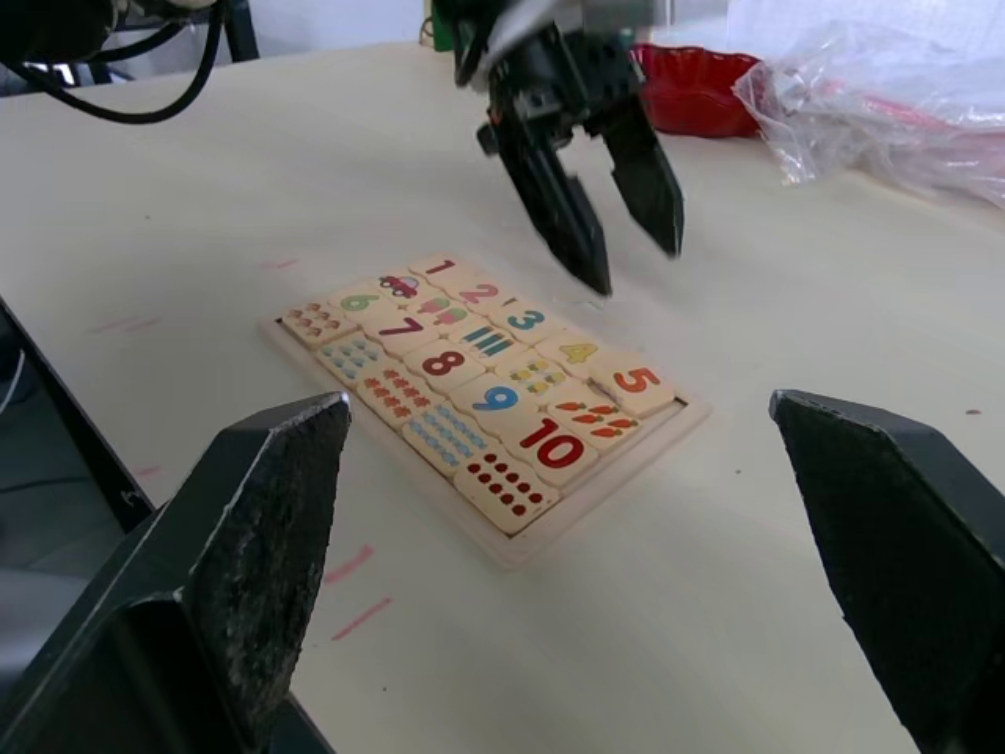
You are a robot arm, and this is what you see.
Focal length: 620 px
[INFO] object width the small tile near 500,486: 37 mm.
